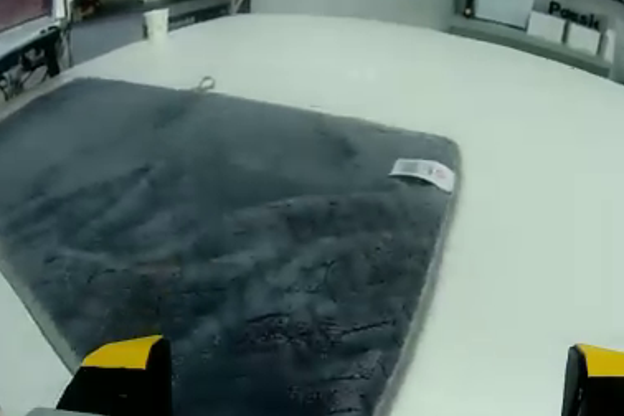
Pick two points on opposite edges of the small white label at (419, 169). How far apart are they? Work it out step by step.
Physical size ≈ 5.5 cm
Edges: (395, 162), (456, 181)
Size in the image = sqrt((456 - 395)^2 + (181 - 162)^2) = 64 px
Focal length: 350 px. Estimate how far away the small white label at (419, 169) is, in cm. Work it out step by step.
Distance from the camera = focal length * physical size / size in the image = 350 * 5.5 / 64 = 30.1 cm
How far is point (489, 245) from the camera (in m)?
0.22
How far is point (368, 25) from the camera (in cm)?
99.3
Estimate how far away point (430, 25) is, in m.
2.49
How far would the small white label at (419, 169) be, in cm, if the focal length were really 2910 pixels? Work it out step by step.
Distance from the camera = focal length * physical size / size in the image = 2910 * 5.5 / 64 = 250.1 cm
